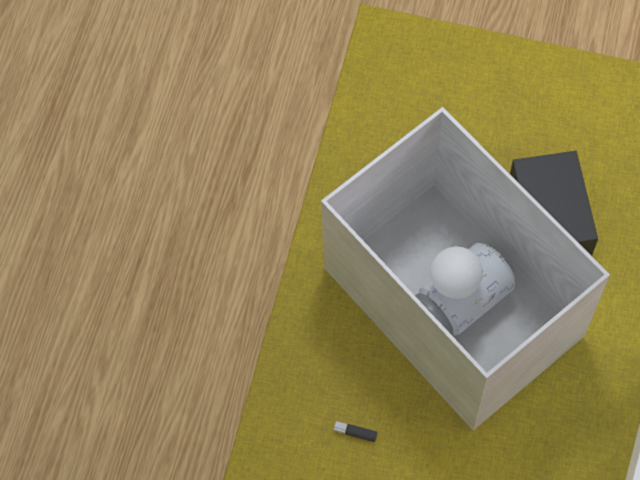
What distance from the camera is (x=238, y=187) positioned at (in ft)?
10.104

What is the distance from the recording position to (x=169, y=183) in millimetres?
3086

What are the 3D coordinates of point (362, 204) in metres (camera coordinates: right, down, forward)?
(0.055, -0.046, 1.957)

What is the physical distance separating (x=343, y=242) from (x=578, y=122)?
0.449 meters

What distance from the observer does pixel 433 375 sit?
1950 mm

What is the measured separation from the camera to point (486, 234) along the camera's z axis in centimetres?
205.6

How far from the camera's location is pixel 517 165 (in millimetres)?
2034

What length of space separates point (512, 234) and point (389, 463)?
13.31 inches

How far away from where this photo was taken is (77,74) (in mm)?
3192

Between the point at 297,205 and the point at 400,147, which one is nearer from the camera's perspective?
the point at 400,147

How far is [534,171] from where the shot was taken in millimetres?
2030

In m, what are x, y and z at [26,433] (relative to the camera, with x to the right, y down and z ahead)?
(-0.560, 0.369, 2.884)

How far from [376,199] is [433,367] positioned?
234 mm

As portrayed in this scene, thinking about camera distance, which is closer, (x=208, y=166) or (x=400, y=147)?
(x=400, y=147)

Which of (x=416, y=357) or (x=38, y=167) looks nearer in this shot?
(x=416, y=357)

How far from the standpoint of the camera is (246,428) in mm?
1972

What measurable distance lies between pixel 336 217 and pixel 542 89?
471 millimetres

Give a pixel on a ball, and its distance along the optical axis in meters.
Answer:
(456,272), 1.895 meters
